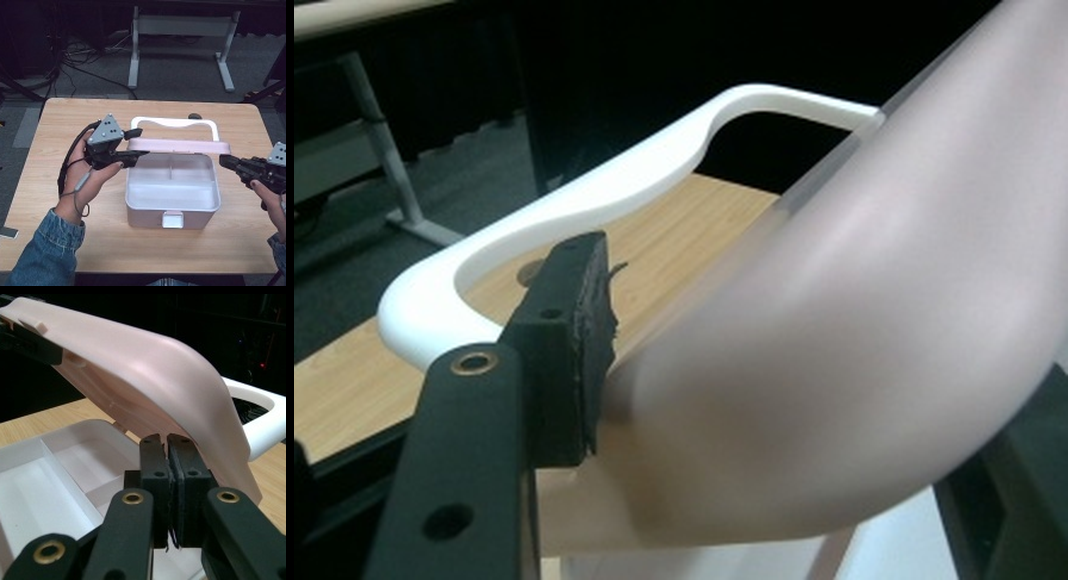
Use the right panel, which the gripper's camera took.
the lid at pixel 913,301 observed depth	6.1 cm.
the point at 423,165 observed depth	226.1 cm.
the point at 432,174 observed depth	217.6 cm.
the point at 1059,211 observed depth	7.5 cm.
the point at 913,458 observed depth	6.1 cm.
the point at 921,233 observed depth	6.5 cm.
